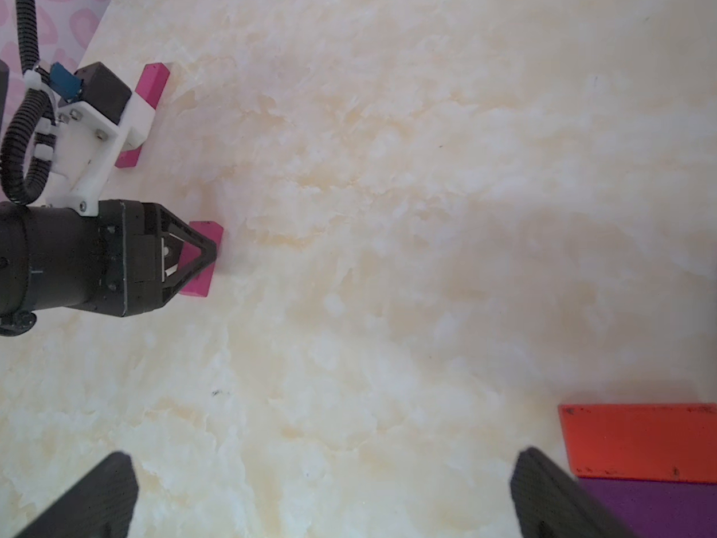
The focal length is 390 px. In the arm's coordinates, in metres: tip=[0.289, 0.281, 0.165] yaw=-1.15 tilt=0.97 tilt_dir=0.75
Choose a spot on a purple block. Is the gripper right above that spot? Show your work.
Purple block: at (676, 528)
Spot straight below the gripper: (431, 459)
Gap right in the image ≈ 0.101 m
Gap up in the image ≈ -0.022 m
Image right, in the arm's axes = (cos(yaw), sin(yaw)) = (cos(-1.15), sin(-1.15)) = (0.408, -0.913)
Image up, in the arm's axes = (-sin(yaw), cos(yaw)) = (0.913, 0.408)
Move = gap right × image right + gap up × image up = 0.101 × (0.408, -0.913) + (-0.022) × (0.913, 0.408) = (0.021, -0.101) m
New position = tip + move = (0.289, 0.281) + (0.021, -0.101) = (0.310, 0.180) m
Length of the move = √(0.021² + (-0.101)²) = 0.103 m
Lined up (within 0.02 m)? 0.103 ≥ 0.02, so no
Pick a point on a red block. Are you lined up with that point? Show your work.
Red block: at (647, 442)
Spot straight below the gripper: (431, 459)
Gap right in the image ≈ 0.099 m
Gap up in the image ≈ 0.009 m
Image right, in the arm's axes = (cos(yaw), sin(yaw)) = (cos(-1.15), sin(-1.15)) = (0.408, -0.913)
Image up, in the arm's axes = (-sin(yaw), cos(yaw)) = (0.913, 0.408)
Move = gap right × image right + gap up × image up = 0.099 × (0.408, -0.913) + 0.009 × (0.913, 0.408) = (0.049, -0.087) m
New position = tip + move = (0.289, 0.281) + (0.049, -0.087) = (0.338, 0.194) m
Length of the move = √(0.049² + (-0.087)²) = 0.100 m
Lined up (within 0.02 m)? 0.100 ≥ 0.02, so no
